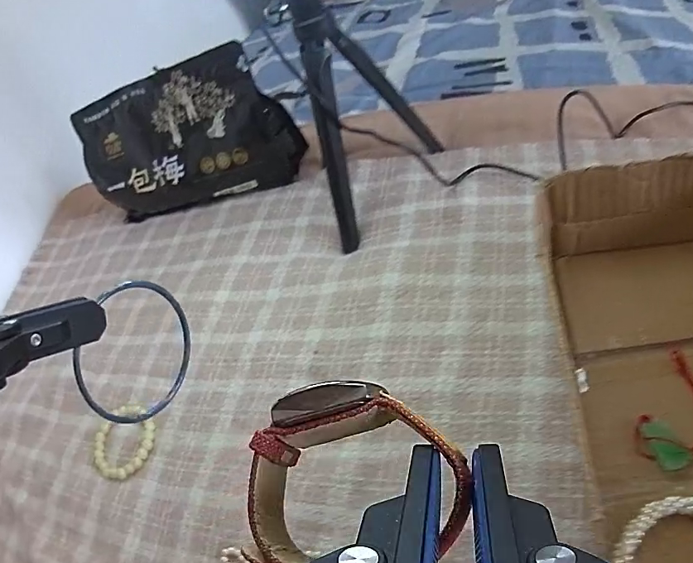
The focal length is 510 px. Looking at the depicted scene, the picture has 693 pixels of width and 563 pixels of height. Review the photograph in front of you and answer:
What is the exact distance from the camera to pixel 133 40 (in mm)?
778

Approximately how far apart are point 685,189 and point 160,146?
460mm

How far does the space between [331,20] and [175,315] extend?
0.257m

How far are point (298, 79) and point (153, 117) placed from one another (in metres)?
0.312

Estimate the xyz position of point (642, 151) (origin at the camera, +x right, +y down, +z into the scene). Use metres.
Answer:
(0.234, -0.112, 0.354)

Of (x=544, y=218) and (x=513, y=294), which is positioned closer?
(x=544, y=218)

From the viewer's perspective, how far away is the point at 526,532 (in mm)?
78

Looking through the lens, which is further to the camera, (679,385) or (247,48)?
(247,48)

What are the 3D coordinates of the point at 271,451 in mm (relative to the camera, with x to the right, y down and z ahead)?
(-21, 43, 127)

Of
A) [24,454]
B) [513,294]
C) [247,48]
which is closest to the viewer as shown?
[513,294]

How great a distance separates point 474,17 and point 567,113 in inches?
16.09

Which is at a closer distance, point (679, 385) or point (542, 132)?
point (679, 385)

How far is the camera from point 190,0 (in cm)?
90.8

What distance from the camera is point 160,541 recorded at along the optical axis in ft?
0.883

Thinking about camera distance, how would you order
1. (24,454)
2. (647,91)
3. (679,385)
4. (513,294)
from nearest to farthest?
1. (679,385)
2. (513,294)
3. (24,454)
4. (647,91)

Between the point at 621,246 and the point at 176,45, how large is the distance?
90.4cm

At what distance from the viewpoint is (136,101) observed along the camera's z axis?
45.9 cm

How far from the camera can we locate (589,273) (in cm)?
28.5

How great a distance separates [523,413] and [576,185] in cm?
13.5

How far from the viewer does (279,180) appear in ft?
1.583

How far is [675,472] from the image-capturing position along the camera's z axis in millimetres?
188

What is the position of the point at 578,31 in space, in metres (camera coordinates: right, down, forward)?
(0.302, -0.360, 0.599)

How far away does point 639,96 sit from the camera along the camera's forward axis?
41.3cm
